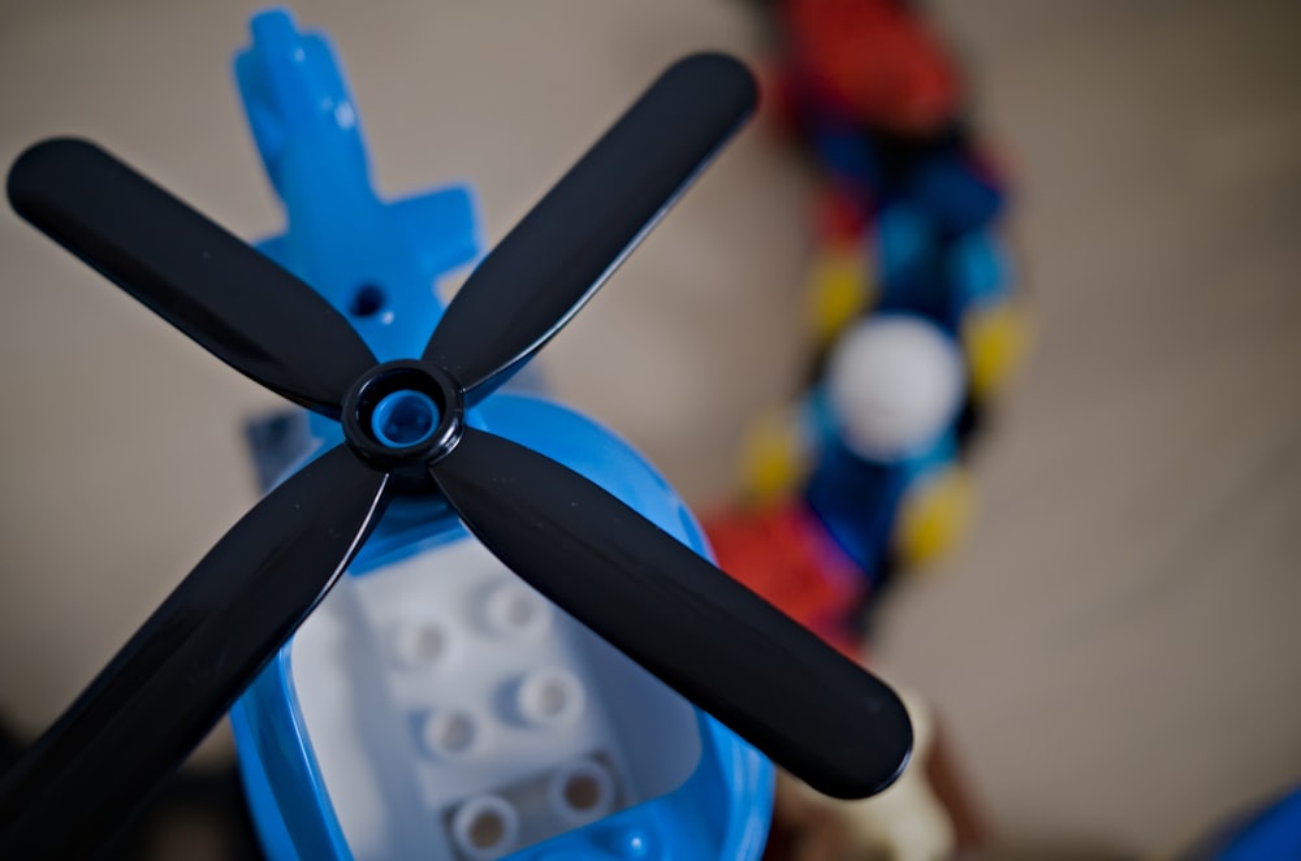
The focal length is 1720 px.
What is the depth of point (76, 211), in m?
0.211
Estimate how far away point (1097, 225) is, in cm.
38.0
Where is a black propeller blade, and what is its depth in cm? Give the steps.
Position in the image: (679, 615)
Endpoints: (449, 455), (898, 771)
Span in the image = √((898 − 449)² + (771 − 455)²) = 549 px
True span ≈ 6.3 cm
Depth = focal length × true span ÷ span in the image = 1720 × 6.3 ÷ 549 = 19.7 cm
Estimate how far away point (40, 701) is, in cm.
32.0
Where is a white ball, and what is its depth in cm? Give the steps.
Position in the image: (894, 385)
Endpoints: (872, 459), (915, 317)
Span in the image = √((915 − 872)² + (459 − 317)²) = 148 px
True span ≈ 2.8 cm
Depth = focal length × true span ÷ span in the image = 1720 × 2.8 ÷ 148 = 32.5 cm
